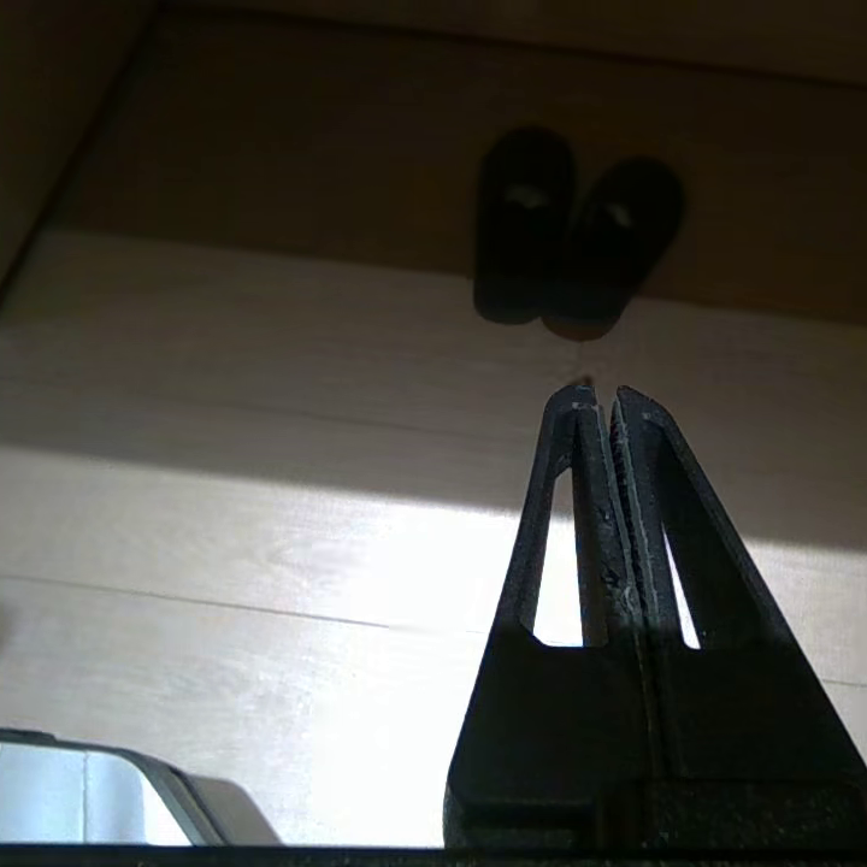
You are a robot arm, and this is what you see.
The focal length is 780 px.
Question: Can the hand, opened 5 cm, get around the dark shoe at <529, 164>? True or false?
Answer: false

